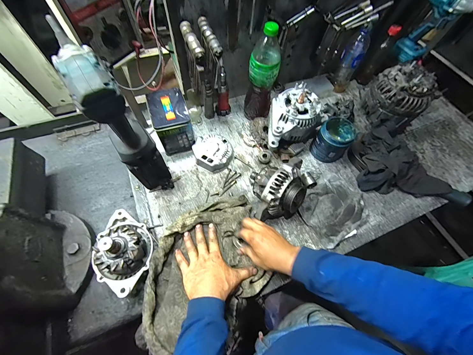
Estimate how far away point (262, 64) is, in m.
0.53
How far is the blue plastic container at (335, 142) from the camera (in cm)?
59.5
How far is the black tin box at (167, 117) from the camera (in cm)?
57.4
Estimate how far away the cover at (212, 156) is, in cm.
59.5
